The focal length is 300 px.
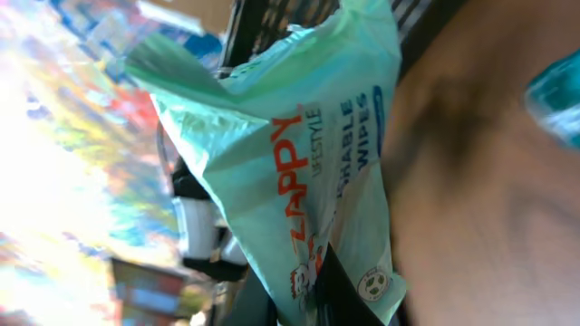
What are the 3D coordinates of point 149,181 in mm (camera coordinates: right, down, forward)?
(-577, 83, 1223)

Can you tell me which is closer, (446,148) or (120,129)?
(446,148)

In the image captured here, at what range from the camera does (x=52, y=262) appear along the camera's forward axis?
166.6 centimetres

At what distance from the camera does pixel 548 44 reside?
25.7cm

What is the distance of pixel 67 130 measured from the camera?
3.478ft

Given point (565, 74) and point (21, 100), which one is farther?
point (21, 100)

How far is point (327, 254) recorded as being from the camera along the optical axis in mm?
84

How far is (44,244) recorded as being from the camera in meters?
1.558

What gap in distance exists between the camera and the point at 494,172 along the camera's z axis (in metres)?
0.272

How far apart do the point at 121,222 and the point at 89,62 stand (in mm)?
815

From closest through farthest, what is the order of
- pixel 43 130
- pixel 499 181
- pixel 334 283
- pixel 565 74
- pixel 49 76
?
1. pixel 334 283
2. pixel 565 74
3. pixel 499 181
4. pixel 49 76
5. pixel 43 130

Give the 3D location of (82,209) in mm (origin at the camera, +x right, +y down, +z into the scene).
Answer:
(-950, 223, 1356)

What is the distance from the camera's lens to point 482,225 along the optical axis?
268mm

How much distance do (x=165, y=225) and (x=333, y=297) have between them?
4.924 feet

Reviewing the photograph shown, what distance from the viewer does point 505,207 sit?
252mm

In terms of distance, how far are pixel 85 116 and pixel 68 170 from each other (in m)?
0.323

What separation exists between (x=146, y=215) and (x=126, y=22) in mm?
876
